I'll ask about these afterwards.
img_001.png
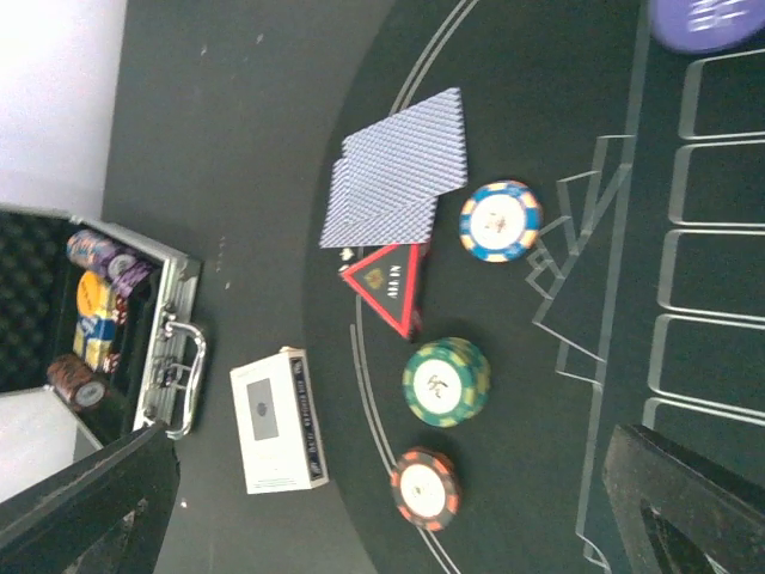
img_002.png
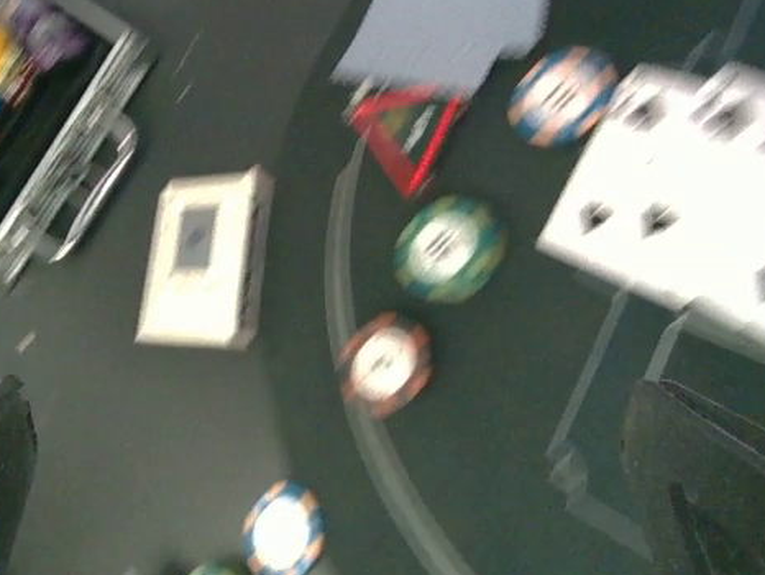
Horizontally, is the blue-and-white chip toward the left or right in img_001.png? Right
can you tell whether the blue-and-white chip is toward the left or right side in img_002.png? Right
